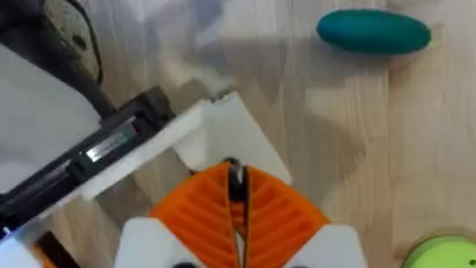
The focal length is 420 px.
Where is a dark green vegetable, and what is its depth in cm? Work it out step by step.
Position in the image: (366, 30)
Endpoints: (317, 31), (429, 31)
Size in pixels = 429 - 317 = 112 px
Actual size ~ 8.7 cm
Depth = focal length * actual size / size in pixels = 420 * 8.7 / 112 = 32.6 cm
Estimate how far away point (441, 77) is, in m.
0.36
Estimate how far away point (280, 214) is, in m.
0.17
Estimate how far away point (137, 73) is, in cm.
37.5
